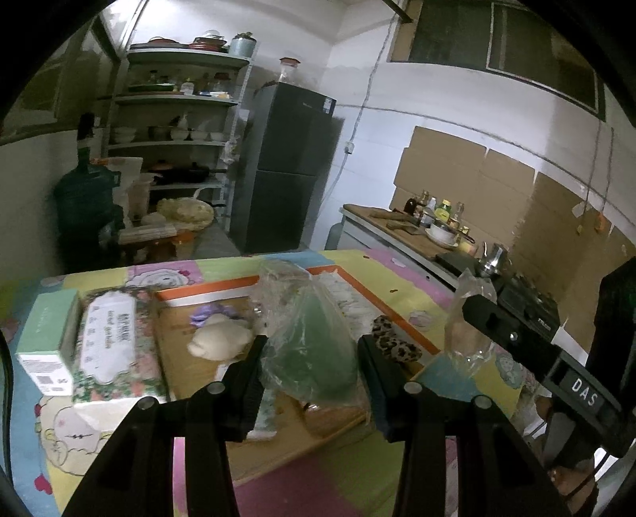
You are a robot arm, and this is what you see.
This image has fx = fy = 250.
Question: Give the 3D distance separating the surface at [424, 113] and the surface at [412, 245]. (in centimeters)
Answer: roughly 109.7 cm

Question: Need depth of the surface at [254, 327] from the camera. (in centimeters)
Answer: Somewhere near 24.6 cm.

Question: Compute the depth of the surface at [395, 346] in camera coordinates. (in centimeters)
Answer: Maybe 26.1 cm.

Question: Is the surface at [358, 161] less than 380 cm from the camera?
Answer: Yep

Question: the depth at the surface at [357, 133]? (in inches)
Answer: 70.0 in or so.

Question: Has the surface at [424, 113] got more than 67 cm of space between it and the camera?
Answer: Yep

